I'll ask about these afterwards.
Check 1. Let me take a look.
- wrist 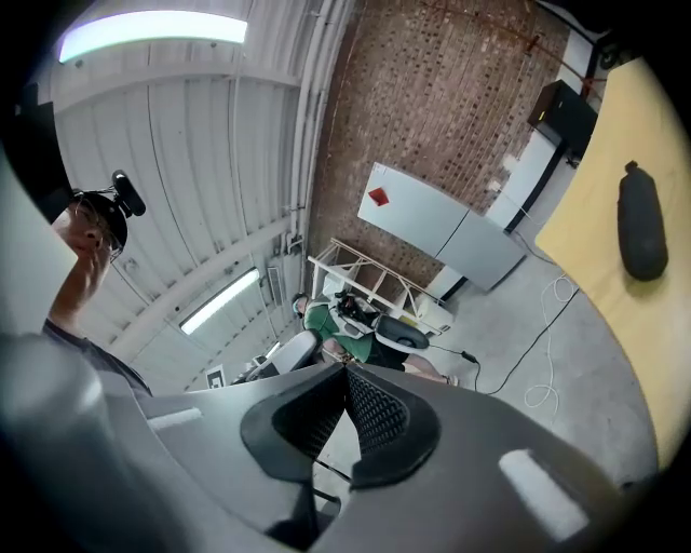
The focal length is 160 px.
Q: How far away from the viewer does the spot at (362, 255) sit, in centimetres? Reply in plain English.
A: Maybe 246 cm.
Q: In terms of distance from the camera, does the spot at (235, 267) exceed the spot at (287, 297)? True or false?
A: False.
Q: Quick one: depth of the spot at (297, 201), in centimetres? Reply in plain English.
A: Depth: 205 cm.
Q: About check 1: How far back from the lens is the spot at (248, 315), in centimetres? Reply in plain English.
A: About 287 cm from the camera.
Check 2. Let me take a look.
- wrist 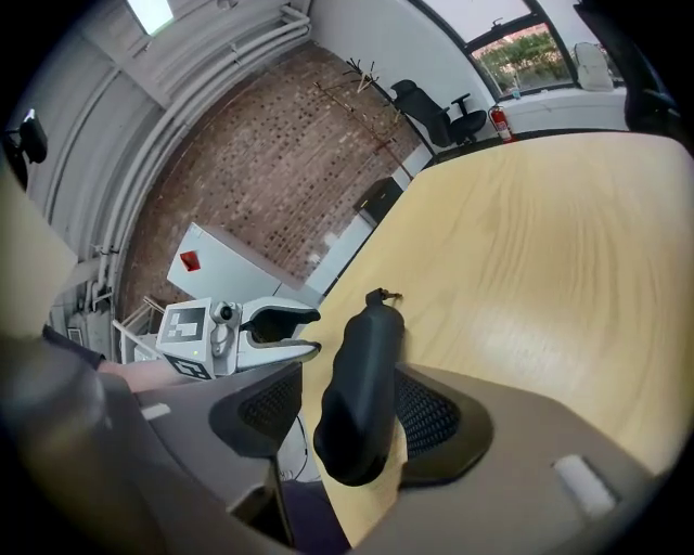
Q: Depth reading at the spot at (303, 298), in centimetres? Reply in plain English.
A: It's 134 cm away.
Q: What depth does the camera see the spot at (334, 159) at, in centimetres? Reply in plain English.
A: I'd estimate 158 cm.
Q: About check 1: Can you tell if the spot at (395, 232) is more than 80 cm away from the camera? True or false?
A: True.
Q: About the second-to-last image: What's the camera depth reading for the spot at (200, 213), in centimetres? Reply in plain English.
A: Close to 128 cm.
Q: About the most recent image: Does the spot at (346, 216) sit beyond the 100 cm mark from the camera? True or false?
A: True.
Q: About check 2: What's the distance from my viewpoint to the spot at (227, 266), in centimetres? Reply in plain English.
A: Its depth is about 105 cm.
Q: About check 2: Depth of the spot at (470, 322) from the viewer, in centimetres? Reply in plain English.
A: 13 cm or so.
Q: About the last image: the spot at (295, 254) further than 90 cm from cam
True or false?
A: True.
